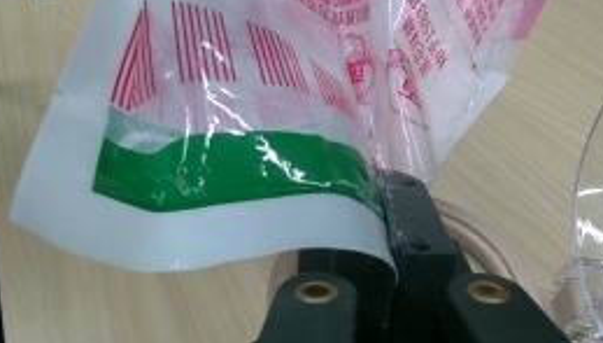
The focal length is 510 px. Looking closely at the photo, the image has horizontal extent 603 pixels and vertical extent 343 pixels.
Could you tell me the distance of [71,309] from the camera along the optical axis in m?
0.245

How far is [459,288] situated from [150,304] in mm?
203

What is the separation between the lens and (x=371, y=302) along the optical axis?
0.083m

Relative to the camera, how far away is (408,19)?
13.5cm

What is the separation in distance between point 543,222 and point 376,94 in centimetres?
19.2

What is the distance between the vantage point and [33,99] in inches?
14.29

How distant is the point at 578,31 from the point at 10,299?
461mm

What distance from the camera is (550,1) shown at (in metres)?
0.469

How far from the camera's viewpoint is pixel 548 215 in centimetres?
28.3

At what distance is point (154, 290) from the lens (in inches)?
9.93

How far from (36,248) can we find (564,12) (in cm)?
46.3

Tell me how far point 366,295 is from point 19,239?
0.250 m

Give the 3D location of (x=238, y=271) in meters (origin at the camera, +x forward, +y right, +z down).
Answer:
(0.260, -0.032, 0.051)

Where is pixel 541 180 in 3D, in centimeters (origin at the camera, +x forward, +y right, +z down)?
(30.2, 14.7, 0.6)

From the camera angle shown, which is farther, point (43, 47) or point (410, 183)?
point (43, 47)

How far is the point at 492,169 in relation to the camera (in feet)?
1.018

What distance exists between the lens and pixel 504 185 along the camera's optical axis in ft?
0.986

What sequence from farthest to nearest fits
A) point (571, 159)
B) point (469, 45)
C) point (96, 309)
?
point (571, 159) > point (96, 309) > point (469, 45)

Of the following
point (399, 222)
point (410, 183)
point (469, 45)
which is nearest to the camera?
point (399, 222)

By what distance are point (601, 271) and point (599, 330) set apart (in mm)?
16

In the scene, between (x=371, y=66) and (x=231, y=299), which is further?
(x=231, y=299)

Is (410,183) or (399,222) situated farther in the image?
(410,183)

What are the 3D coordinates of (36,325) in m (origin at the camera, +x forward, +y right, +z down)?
(0.239, -0.123, 0.071)
